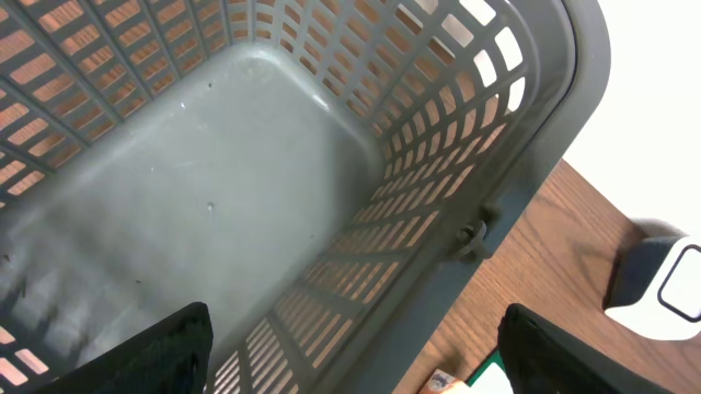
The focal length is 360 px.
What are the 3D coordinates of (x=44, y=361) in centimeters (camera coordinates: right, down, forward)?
(-24.7, 13.1, 28.2)

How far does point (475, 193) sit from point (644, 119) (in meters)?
0.391

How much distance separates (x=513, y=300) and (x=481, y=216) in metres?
0.361

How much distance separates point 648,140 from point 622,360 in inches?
11.40

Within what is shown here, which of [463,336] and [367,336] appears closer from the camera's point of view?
[367,336]

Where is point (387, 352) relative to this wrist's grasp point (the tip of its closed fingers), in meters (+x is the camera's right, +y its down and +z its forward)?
(0.013, 0.021, 0.030)

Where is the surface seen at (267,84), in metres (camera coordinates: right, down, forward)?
(-0.097, -0.129, 0.405)

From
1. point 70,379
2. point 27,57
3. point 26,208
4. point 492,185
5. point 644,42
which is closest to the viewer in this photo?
point 70,379

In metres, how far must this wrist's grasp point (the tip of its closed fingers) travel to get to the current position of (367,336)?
0.041

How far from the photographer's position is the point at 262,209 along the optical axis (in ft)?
1.229

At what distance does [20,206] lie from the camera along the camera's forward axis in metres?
0.307

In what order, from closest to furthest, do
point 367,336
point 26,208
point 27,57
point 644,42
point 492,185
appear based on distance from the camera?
point 367,336
point 492,185
point 27,57
point 26,208
point 644,42

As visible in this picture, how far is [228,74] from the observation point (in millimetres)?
394

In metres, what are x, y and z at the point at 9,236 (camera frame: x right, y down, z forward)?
(-0.299, 0.034, 0.306)

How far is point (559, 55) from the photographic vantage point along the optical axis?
7.63 inches

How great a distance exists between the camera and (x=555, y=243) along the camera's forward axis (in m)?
0.485

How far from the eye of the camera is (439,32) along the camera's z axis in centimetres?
26.6

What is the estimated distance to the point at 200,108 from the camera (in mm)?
378

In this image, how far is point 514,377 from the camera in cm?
8.8

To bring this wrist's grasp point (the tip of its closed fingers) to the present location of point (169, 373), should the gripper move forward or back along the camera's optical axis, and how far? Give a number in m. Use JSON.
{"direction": "back", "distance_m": 0.018}

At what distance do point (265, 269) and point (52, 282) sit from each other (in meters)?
0.183

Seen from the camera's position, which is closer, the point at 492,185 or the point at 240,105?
the point at 492,185

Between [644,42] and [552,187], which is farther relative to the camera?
[552,187]

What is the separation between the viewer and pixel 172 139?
36.4 centimetres

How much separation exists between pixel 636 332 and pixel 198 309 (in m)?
0.595

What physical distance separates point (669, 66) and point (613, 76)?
48mm

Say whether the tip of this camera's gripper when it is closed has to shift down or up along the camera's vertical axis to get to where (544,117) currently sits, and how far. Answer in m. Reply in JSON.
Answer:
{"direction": "up", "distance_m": 0.072}
